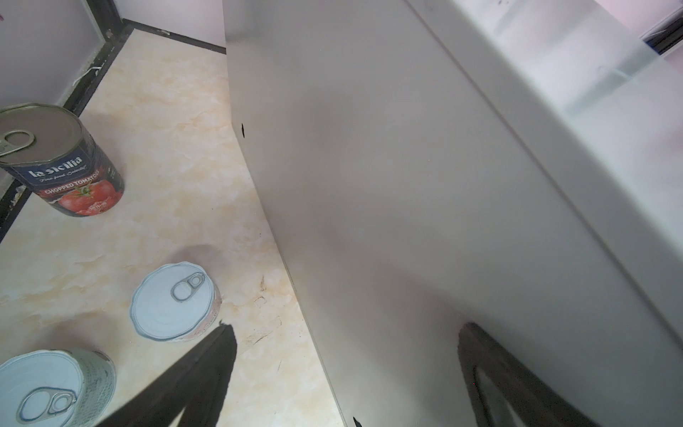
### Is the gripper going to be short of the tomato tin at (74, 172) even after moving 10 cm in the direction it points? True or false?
true

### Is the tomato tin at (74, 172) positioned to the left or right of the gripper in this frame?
left

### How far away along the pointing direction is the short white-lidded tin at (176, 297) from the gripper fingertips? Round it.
about 12 cm

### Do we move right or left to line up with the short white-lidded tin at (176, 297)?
left

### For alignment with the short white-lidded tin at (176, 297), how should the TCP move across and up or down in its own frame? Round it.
left 18 cm / down 11 cm

